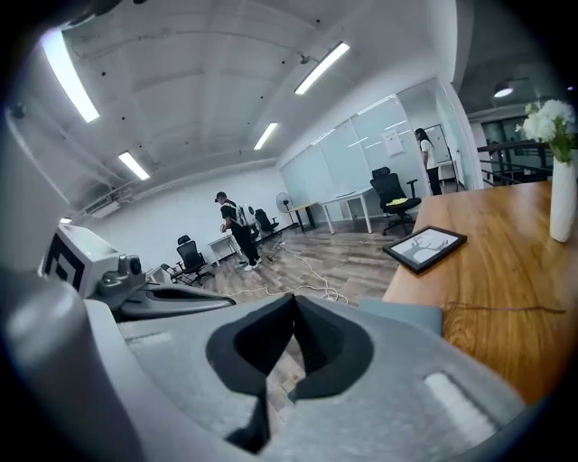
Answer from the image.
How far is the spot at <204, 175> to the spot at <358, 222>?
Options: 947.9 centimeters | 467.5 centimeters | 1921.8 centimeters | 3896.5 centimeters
467.5 centimeters
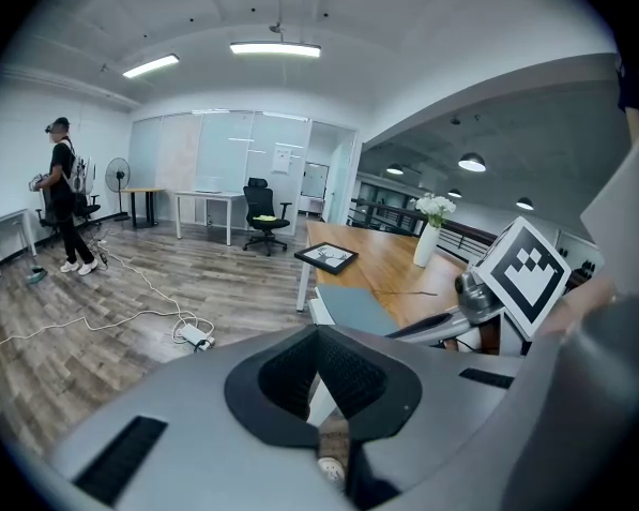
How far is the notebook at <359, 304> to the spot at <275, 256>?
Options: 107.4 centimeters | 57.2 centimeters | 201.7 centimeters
201.7 centimeters
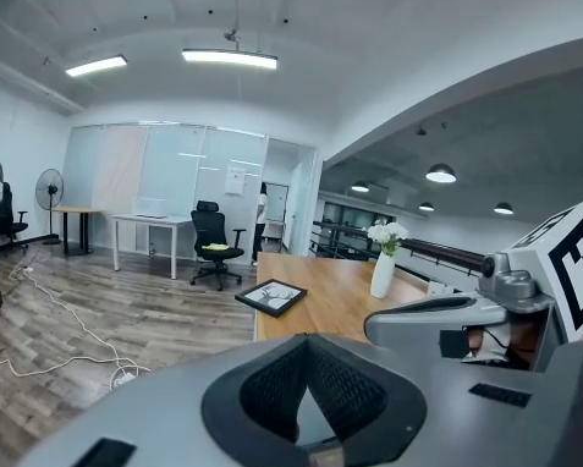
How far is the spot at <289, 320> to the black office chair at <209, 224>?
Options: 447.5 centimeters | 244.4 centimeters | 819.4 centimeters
244.4 centimeters
